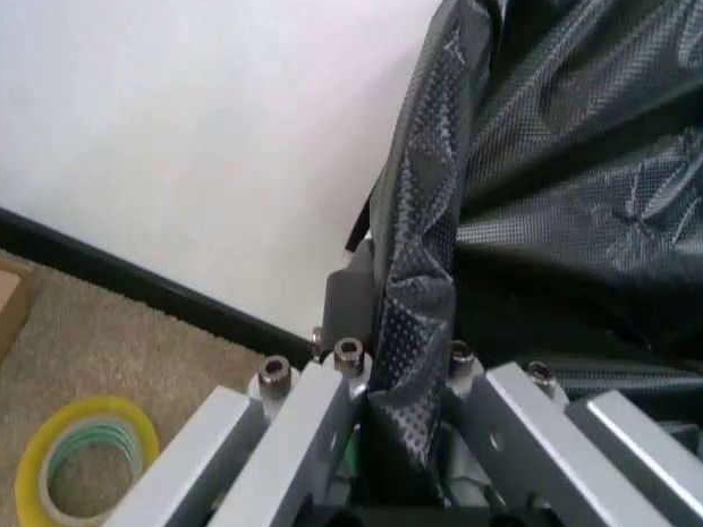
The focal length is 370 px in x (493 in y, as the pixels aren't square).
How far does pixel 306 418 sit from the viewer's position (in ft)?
0.244

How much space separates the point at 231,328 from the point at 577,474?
1.769ft

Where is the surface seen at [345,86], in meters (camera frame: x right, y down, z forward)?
(-0.006, -0.137, 0.379)

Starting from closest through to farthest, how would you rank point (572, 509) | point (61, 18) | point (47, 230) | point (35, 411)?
point (572, 509), point (61, 18), point (35, 411), point (47, 230)

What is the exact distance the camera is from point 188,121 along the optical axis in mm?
394

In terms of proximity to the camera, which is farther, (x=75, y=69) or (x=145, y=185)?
(x=145, y=185)

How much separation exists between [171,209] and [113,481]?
24.1 cm

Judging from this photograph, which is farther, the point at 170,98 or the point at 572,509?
the point at 170,98

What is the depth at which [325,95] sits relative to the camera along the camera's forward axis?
0.384 metres

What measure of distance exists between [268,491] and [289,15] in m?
0.351

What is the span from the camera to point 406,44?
0.360 meters

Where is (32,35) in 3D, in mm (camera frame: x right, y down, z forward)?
(-305, -163, 345)

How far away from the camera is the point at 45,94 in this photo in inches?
14.74

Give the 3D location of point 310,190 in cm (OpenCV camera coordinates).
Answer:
(-5.0, -6.6, 44.3)

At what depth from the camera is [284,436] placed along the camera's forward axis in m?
0.071

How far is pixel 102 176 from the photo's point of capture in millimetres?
425

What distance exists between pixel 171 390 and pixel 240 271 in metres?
0.149

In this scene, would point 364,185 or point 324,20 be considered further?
point 364,185

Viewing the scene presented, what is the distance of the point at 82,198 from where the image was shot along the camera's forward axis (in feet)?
1.445

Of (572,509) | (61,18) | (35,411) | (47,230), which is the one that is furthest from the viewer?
(47,230)

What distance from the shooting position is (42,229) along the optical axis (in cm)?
45.9

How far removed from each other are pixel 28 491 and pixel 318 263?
13.49 inches

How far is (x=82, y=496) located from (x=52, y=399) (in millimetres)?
94
